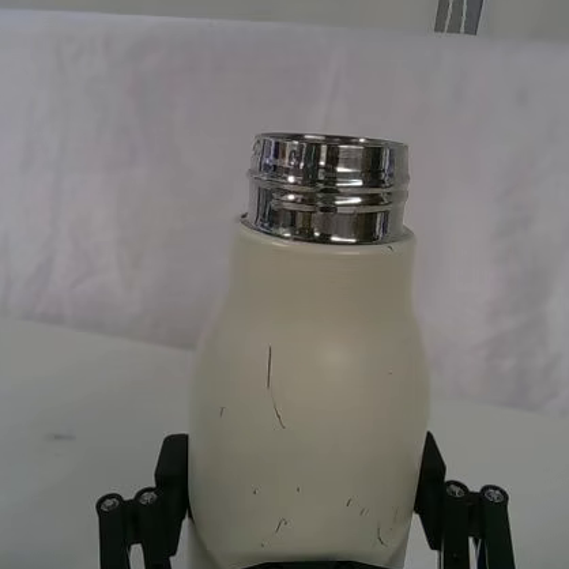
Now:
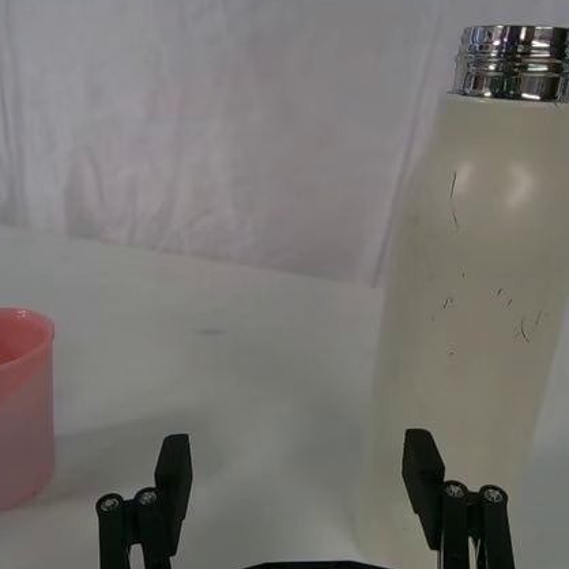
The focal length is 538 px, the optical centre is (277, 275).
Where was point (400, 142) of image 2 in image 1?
hidden
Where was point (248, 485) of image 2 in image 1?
out of view
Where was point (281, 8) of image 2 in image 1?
[167, 56]
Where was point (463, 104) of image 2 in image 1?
[260, 247]
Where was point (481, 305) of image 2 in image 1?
[296, 545]
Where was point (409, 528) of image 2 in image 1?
out of view
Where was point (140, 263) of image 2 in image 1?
[2, 338]
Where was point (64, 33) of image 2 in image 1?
out of view
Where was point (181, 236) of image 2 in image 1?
[62, 300]
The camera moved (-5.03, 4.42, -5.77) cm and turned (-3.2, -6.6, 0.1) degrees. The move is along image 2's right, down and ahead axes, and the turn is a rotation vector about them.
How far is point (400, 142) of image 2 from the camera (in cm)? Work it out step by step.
In image 1: hidden, so can't triangulate
Depth ≈ 56.6 cm
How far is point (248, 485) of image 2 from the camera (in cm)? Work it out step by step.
In image 1: out of view, so can't triangulate
Depth ≈ 28.7 cm
